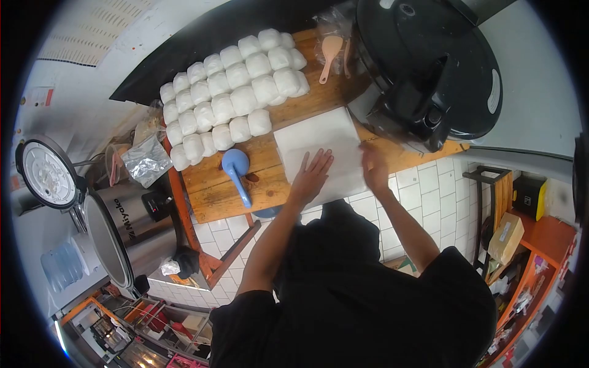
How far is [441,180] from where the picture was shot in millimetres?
1191

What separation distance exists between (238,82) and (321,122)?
0.307 meters

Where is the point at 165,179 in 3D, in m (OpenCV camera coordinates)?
(-0.537, -0.004, 0.619)

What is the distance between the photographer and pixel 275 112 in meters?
0.605

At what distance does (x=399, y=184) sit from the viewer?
1378 mm

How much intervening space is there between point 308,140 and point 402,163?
1.100 ft

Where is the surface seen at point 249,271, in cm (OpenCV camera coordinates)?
(-9.4, 17.4, 32.2)

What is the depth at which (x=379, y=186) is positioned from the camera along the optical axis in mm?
474

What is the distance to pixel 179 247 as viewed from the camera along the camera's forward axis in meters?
0.630

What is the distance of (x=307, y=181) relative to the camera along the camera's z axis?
0.554 metres

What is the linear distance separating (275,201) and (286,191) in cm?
5.4

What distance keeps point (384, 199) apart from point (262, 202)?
402 mm

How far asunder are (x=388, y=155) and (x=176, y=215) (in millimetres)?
828

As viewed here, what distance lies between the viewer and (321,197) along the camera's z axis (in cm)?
63.5

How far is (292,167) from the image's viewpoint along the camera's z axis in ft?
2.068

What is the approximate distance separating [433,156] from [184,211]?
1023 mm

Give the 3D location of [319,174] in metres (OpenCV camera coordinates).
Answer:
(0.060, -0.017, 0.569)

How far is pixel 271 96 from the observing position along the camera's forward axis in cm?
53.6
